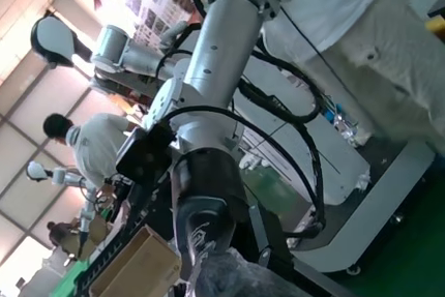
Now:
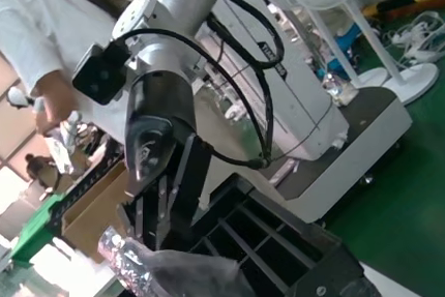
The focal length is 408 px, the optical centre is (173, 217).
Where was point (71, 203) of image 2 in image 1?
[97, 273]
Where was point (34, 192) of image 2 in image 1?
[58, 259]
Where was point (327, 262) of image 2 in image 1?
out of view
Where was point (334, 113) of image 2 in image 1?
[353, 155]
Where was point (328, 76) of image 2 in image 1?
[338, 117]
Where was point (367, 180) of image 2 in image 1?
[398, 219]
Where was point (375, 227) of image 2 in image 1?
[415, 267]
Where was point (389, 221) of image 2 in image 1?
[430, 261]
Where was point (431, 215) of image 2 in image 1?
out of view
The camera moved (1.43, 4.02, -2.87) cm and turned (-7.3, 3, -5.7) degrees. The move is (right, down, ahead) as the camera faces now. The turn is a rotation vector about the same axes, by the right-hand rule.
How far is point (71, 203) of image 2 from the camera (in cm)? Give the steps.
Same point in image 1: (97, 273)
Lens distortion: small
With the camera's turn undone = (97, 273) rotated by (7.3, -3, 5.7) degrees = (73, 212)
Parallax in y = 212 - 203 = 9 px, too small to triangulate
Depth by eye ~ 172.9 cm
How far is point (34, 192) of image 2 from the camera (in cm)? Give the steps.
Same point in image 1: (58, 259)
Lens distortion: small
With the camera's turn undone = (58, 259) rotated by (7.3, -3, 5.7) degrees = (34, 194)
Parallax in y = 194 - 192 = 2 px, too small to triangulate
Depth by eye ~ 608.0 cm
